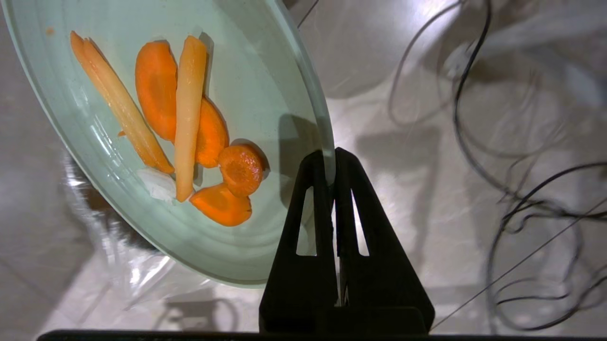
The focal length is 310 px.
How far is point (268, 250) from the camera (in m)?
0.178
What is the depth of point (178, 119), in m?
0.148
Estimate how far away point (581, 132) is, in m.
0.531
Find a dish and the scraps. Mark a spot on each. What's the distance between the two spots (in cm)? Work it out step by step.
Dish: at (246, 76), depth ~ 13.6 cm
Scraps: at (189, 138), depth ~ 15.1 cm
Gap across the image ~ 4.1 cm
Depth gap = 15.1 - 13.6 = 1.5 cm
Distance = sqrt(gap across the image**2 + depth gap**2) = sqrt(4.1**2 + 1.5**2) = 4.4 cm
